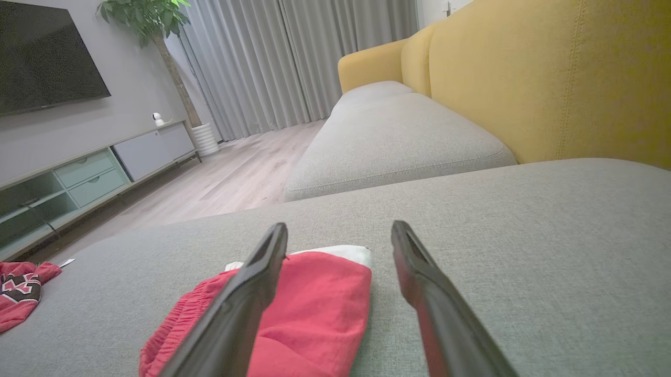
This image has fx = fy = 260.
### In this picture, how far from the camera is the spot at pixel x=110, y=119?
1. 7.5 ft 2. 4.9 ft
1. 7.5 ft

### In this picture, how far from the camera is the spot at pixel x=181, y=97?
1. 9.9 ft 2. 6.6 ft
1. 9.9 ft

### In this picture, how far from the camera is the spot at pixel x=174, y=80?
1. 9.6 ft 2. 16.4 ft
1. 9.6 ft

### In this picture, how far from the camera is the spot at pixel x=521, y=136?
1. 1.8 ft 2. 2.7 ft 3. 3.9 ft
1. 1.8 ft

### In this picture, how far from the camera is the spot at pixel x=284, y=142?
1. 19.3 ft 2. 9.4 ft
2. 9.4 ft

